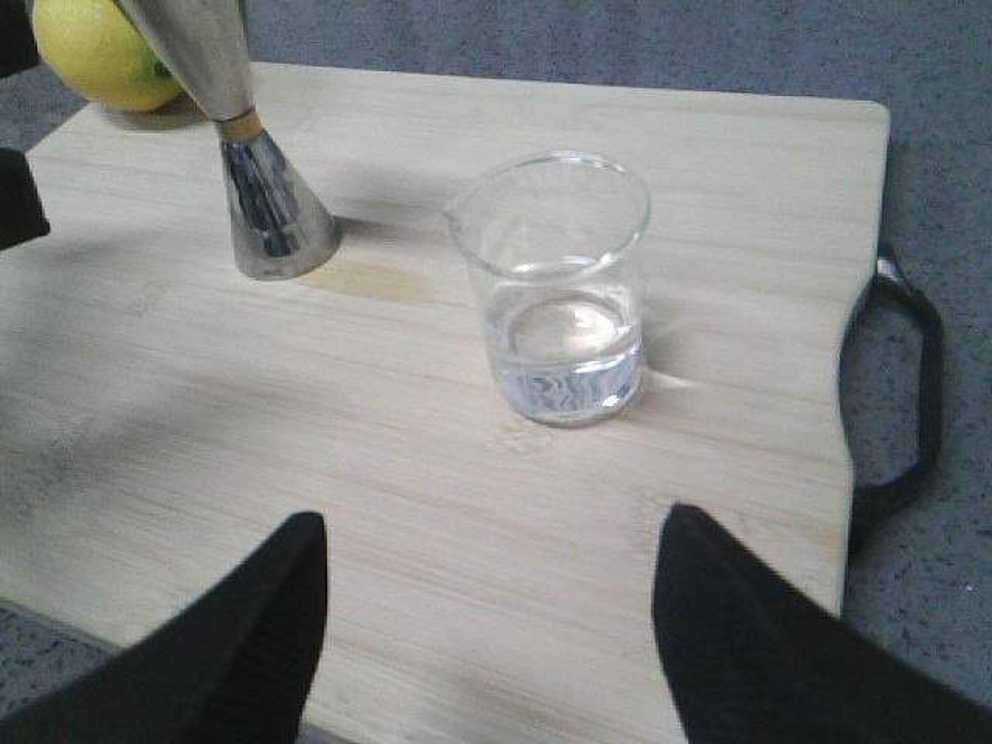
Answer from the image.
Q: If this photo were turned upside down, which would then appear higher in it: the black handle located at (876, 499) or the lemon located at (90, 45)?
A: the black handle
Q: If you crop this photo a little at a time from the top edge, which of the lemon located at (90, 45) or the black handle located at (876, 499) gets cut off first?
A: the lemon
Q: To make the black handle located at (876, 499) as far from the camera as the lemon located at (90, 45), which way would the black handle located at (876, 499) need to move, toward the camera or away from the camera?
A: away from the camera
Q: Relative to the black handle located at (876, 499), is a rightward gripper move in the camera view a move toward or away from it?
A: toward
Q: Would the pale board located at (188, 402) get closer to the centre if the camera's view shifted right?
A: no
Q: If the picture were gradually cropped from its right side, which of the lemon located at (90, 45) or the black handle located at (876, 499) would survive longer?
A: the lemon
